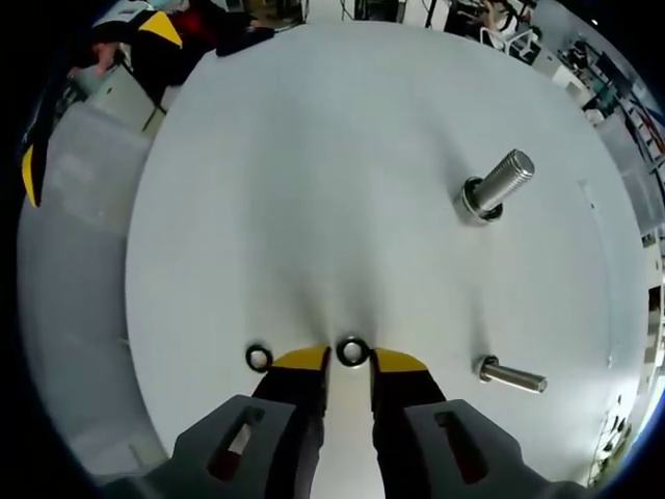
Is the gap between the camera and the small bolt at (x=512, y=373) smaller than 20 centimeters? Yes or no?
yes
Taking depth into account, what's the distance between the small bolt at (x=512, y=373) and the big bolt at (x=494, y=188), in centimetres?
It's about 11.2 centimeters.
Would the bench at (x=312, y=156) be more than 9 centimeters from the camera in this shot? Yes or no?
yes
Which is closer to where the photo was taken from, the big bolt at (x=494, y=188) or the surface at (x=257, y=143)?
Should be the big bolt at (x=494, y=188).
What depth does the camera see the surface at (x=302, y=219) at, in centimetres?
It's about 14.3 centimeters away.
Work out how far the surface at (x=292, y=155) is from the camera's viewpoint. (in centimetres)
Maybe 15.6 centimeters.
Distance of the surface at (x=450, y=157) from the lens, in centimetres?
15.6 centimeters or so.
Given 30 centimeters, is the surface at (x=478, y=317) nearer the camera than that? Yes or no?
yes
